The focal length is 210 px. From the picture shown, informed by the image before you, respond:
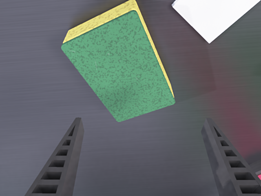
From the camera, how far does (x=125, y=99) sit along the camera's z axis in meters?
0.22

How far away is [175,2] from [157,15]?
1.9 cm

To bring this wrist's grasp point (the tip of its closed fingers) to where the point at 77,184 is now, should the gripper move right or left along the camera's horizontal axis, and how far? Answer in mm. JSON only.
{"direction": "left", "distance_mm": 117}

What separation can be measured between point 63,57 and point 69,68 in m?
0.01

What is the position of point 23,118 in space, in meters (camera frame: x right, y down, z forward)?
(-0.146, 0.027, 0.279)

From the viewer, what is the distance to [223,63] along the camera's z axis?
22.9 cm

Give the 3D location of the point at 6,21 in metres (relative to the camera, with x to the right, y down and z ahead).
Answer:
(-0.115, -0.071, 0.191)

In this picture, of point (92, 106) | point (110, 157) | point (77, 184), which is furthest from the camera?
point (77, 184)

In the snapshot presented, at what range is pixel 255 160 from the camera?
0.37 m

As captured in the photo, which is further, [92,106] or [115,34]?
[92,106]

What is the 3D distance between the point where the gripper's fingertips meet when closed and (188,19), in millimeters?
111

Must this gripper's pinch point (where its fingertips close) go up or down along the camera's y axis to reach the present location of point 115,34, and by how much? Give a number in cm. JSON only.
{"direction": "up", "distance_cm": 7.1}

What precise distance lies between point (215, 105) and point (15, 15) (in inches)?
9.75

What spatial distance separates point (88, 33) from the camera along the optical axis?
0.550 ft

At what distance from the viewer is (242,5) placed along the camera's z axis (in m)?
0.18

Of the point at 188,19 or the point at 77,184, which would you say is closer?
the point at 188,19

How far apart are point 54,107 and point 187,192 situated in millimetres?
353

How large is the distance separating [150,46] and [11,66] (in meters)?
0.15

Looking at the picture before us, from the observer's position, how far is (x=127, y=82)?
20.2 centimetres

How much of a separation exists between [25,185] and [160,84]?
0.36 metres

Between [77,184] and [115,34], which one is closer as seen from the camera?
[115,34]

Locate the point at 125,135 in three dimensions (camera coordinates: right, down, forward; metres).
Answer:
(-0.008, 0.056, 0.311)

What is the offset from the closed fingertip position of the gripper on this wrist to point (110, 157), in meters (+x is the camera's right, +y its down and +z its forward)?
(-0.043, 0.081, 0.205)

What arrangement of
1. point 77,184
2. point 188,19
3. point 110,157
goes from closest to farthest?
1. point 188,19
2. point 110,157
3. point 77,184

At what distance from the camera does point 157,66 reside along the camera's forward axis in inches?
7.50

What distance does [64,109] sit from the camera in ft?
0.89

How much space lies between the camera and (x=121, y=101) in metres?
0.22
